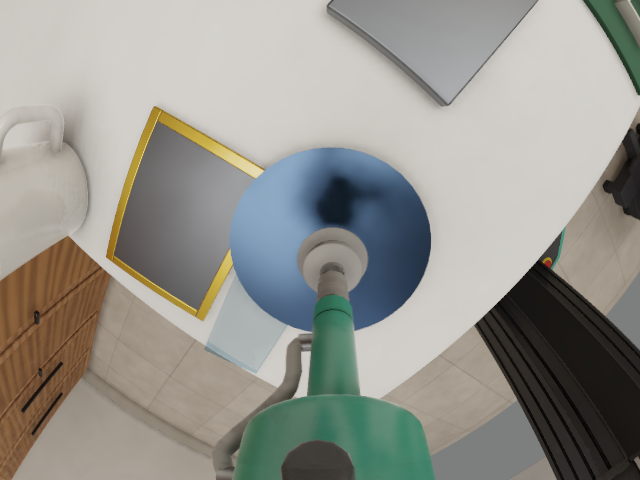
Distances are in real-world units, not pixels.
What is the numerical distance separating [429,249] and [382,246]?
3.2 cm

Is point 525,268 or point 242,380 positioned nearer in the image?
point 525,268

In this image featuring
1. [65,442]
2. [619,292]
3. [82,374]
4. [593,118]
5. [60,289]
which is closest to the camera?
[593,118]

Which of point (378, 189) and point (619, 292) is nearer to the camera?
point (378, 189)

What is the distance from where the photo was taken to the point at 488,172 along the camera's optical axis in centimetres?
16.6

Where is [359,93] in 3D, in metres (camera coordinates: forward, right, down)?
(0.152, 0.023, -0.084)

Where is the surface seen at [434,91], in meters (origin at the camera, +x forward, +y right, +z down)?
(0.139, 0.064, -0.083)

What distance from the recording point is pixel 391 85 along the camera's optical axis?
0.150 meters

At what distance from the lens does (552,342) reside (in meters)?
0.418

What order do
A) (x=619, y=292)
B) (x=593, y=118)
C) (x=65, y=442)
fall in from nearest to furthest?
(x=593, y=118), (x=65, y=442), (x=619, y=292)

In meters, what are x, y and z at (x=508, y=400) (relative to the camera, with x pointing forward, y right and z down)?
(1.377, 1.193, 1.016)

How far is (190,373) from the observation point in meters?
1.306

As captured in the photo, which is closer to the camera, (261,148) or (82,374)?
(261,148)

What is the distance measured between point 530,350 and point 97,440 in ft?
6.996

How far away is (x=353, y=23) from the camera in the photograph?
0.127 m

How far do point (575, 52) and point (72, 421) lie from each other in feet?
7.560

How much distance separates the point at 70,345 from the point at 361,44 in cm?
150.2

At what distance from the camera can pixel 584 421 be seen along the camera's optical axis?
0.248m

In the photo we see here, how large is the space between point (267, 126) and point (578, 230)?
4.722ft

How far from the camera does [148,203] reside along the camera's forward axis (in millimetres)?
177

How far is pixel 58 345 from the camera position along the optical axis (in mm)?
779

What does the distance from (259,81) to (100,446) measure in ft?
6.837

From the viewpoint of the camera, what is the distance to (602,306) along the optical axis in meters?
1.113
